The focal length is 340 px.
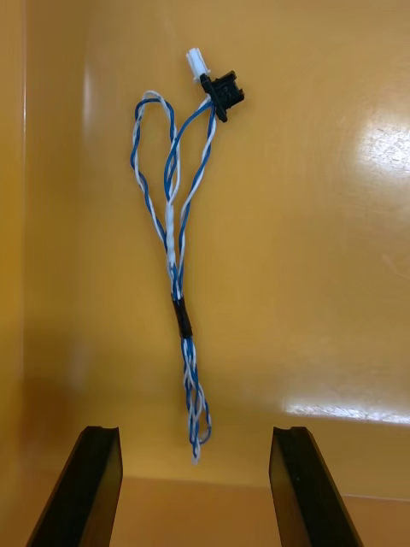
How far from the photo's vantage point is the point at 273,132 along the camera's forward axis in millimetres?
116

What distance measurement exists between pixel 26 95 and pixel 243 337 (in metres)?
0.118

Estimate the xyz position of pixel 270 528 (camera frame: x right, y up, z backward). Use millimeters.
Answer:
(33, -115, -150)

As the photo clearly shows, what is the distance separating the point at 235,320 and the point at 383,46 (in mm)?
108

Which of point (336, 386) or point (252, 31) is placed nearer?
point (252, 31)

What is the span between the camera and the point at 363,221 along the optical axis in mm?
127

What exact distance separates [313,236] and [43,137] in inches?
4.05

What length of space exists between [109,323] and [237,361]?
5.5cm

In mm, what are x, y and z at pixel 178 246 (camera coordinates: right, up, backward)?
(-7, 10, -127)

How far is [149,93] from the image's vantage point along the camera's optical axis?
4.36 inches

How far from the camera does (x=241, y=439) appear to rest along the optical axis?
155mm

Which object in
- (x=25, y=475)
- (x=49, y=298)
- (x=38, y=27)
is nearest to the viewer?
(x=38, y=27)

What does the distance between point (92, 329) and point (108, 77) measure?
0.092 meters

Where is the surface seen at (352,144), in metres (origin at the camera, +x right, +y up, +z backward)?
(0.055, 0.046, -0.118)

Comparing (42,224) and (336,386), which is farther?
(336,386)

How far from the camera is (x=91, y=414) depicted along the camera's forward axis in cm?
14.8

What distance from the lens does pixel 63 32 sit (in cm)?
10.6

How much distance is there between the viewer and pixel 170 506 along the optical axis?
0.152 m

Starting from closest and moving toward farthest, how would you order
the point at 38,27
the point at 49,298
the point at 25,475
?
the point at 38,27
the point at 49,298
the point at 25,475

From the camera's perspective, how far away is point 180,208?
12.2cm

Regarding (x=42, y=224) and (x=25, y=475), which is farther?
(x=25, y=475)

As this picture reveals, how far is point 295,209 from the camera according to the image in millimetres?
124

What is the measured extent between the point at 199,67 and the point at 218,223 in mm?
51
